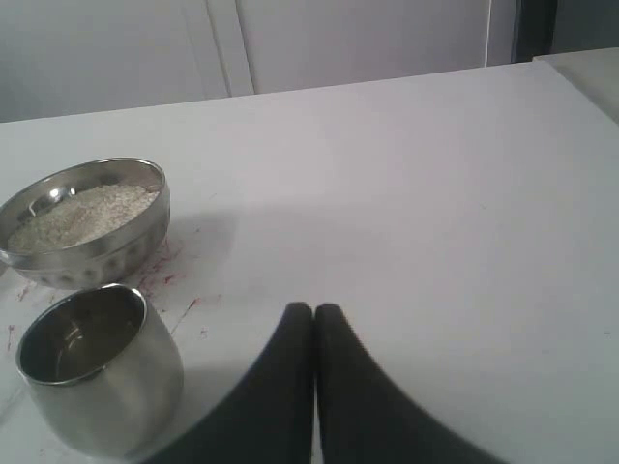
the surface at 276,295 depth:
36.2 cm
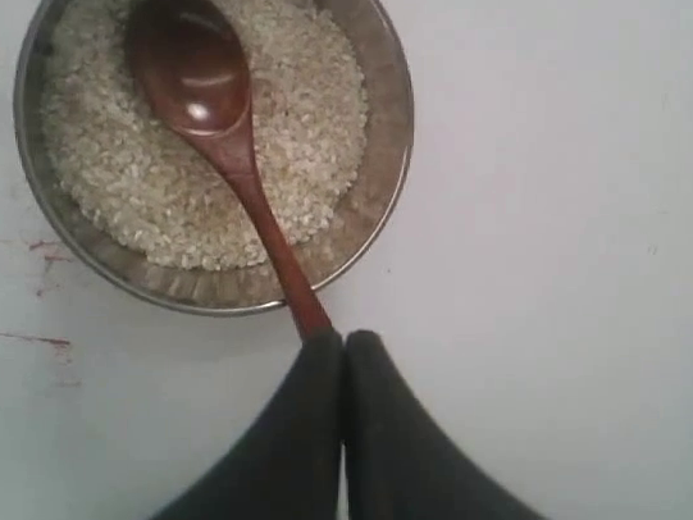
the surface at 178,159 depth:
23.4 cm
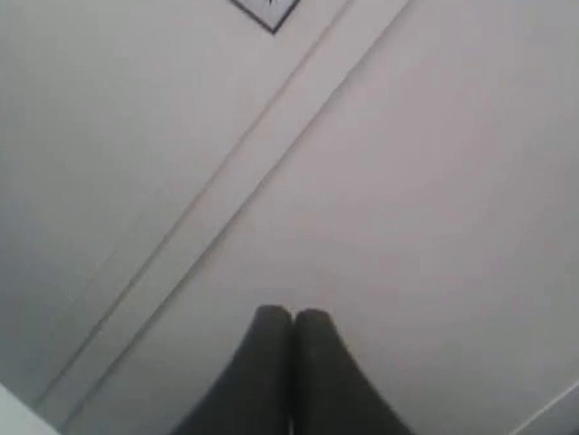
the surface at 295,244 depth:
102.0 cm
